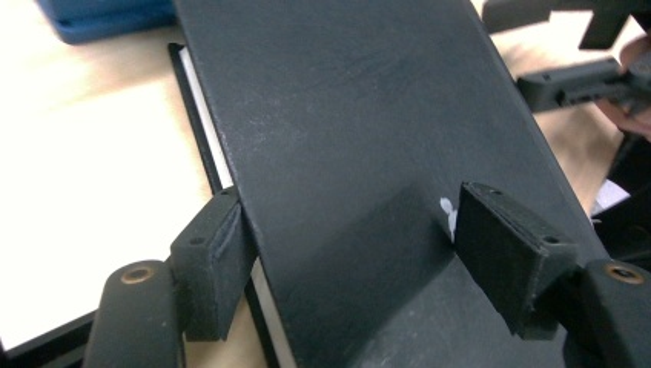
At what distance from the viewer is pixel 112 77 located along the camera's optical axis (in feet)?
0.387

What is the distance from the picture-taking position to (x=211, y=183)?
11.9 cm

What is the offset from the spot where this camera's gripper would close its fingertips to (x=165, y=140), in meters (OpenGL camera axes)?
(-0.067, 0.023, -0.005)

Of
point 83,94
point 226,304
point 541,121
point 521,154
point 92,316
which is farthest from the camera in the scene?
point 541,121

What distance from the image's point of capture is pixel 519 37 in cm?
26.3

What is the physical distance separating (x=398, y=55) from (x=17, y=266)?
0.134 m

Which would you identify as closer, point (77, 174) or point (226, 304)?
point (226, 304)

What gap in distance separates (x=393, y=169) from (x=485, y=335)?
0.170 feet

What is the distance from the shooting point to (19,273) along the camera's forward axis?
9.0 cm

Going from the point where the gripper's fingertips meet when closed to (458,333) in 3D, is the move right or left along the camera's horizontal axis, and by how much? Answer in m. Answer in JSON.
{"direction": "right", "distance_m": 0.025}

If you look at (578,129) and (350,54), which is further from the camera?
(578,129)

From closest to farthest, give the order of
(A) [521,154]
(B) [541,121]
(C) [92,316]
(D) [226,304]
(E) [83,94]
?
(D) [226,304]
(C) [92,316]
(E) [83,94]
(A) [521,154]
(B) [541,121]

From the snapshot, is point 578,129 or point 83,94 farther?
point 578,129

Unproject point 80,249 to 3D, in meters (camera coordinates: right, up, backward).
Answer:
(-0.072, -0.019, -0.098)

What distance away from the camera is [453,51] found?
0.141 metres

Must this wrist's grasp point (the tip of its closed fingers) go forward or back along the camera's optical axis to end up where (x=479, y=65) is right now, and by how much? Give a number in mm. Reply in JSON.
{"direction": "forward", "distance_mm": 33}

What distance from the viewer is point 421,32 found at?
13.5 cm

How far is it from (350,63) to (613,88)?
13.6 centimetres

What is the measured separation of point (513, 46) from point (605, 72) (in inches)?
4.62

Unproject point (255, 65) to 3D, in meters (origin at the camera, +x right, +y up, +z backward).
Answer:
(-0.020, 0.033, -0.092)

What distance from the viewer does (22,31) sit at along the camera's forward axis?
110 mm

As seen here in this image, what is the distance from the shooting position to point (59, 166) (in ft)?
0.335

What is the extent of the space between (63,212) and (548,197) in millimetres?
172

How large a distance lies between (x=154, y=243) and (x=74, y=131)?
0.147ft

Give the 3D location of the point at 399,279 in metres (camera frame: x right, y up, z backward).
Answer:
(0.019, -0.025, -0.086)

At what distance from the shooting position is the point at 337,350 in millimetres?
74

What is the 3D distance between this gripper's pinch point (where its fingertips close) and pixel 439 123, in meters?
0.041
